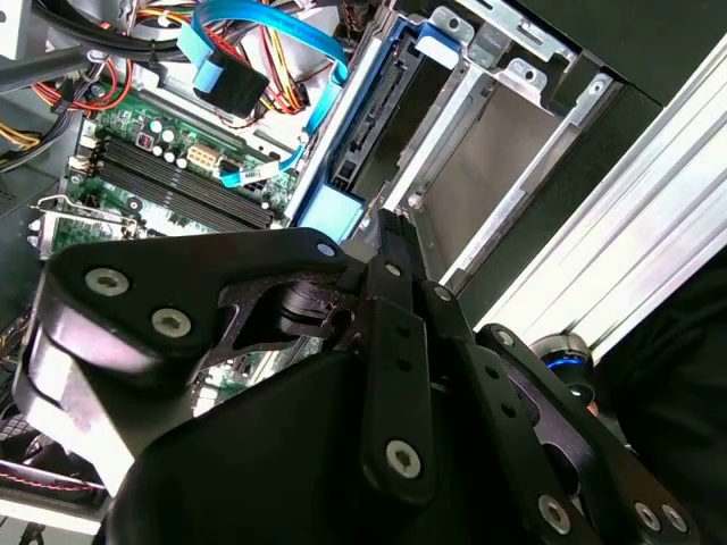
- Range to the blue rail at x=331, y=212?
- Estimated at 204 mm.
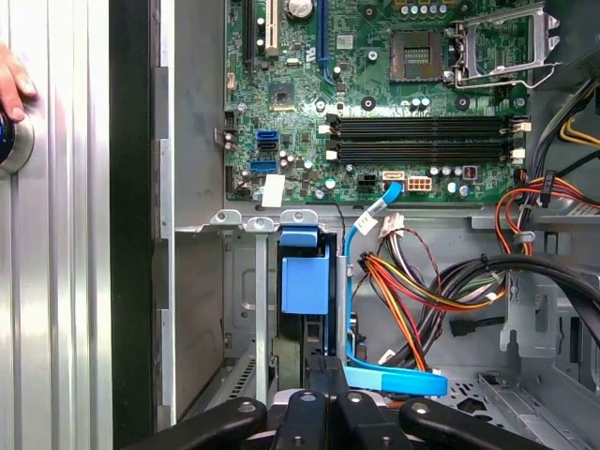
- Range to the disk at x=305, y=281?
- Estimated at 170 mm.
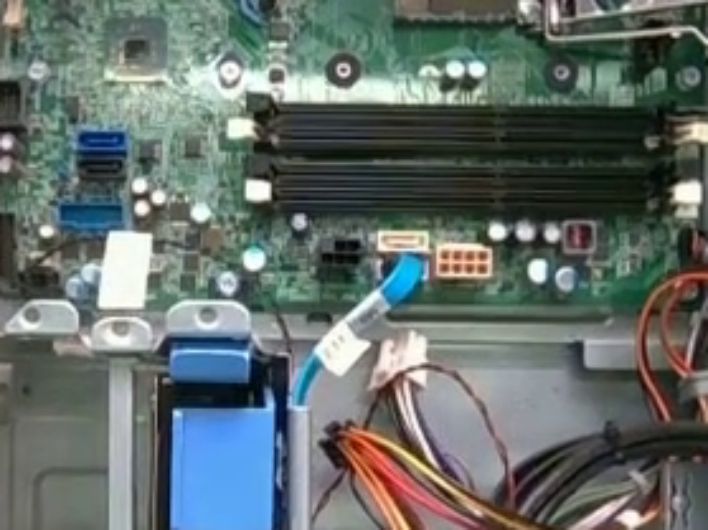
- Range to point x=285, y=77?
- Estimated at 355 mm.
